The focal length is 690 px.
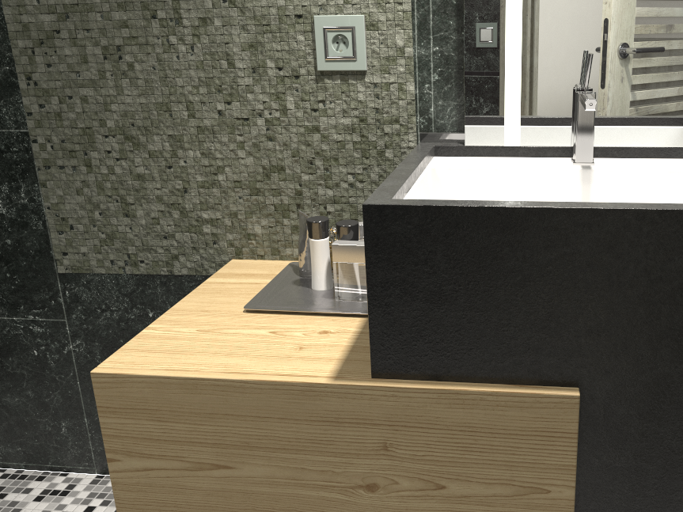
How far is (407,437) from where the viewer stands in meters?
1.25

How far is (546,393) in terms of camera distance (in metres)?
1.15

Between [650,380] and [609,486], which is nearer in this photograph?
[650,380]

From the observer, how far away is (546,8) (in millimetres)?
1493

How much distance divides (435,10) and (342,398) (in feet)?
3.05

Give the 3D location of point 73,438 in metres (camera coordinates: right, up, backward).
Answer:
(-0.81, -0.56, -2.30)

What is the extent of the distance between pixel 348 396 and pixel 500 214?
0.43 metres

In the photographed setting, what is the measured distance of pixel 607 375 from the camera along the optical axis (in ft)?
3.72

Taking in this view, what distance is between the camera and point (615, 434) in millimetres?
1167

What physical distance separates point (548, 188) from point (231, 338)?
752 millimetres

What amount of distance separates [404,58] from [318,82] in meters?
0.22

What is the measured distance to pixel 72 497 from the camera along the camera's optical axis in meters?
2.23

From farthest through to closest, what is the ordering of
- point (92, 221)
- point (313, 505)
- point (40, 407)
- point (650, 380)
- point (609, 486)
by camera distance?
point (40, 407)
point (92, 221)
point (313, 505)
point (609, 486)
point (650, 380)

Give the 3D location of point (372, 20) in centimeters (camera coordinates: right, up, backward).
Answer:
(7, 56, -165)

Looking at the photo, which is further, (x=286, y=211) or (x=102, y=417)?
(x=286, y=211)

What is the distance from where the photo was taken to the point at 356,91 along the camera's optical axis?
1.71m

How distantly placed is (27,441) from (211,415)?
1.28 m

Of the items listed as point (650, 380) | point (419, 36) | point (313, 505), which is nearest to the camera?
point (650, 380)

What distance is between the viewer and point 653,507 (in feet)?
3.91

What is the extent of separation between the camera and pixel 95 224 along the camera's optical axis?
6.65 feet

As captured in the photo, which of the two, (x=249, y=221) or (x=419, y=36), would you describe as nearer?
(x=419, y=36)

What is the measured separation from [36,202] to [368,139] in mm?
958

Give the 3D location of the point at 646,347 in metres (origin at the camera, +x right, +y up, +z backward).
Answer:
(0.51, -0.16, -1.10)
